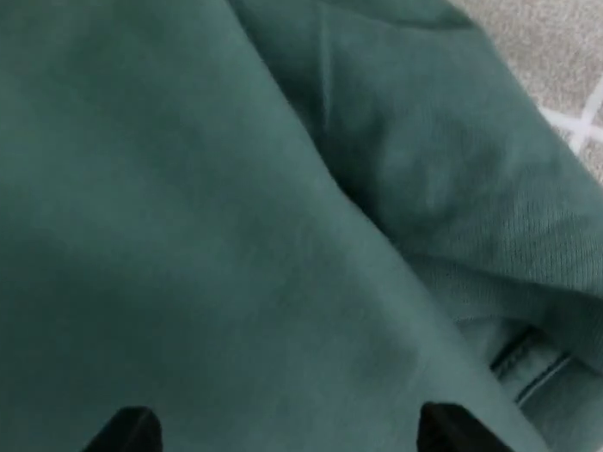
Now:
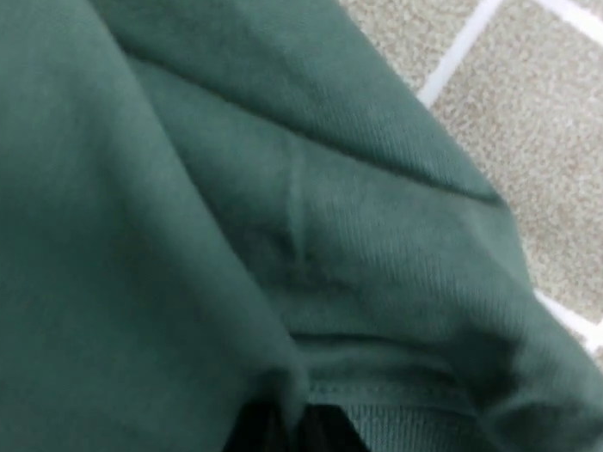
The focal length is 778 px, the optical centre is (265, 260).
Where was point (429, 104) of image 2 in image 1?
out of view
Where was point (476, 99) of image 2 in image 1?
out of view
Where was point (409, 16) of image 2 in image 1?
out of view
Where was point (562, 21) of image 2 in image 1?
out of view
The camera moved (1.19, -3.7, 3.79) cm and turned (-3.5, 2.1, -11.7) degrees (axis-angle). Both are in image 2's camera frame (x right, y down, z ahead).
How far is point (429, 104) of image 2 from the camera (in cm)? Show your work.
In image 1: out of view, so can't triangulate
Depth ~ 11.5 cm
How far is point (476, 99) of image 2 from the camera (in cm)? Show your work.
In image 1: out of view, so can't triangulate
Depth ~ 11.4 cm
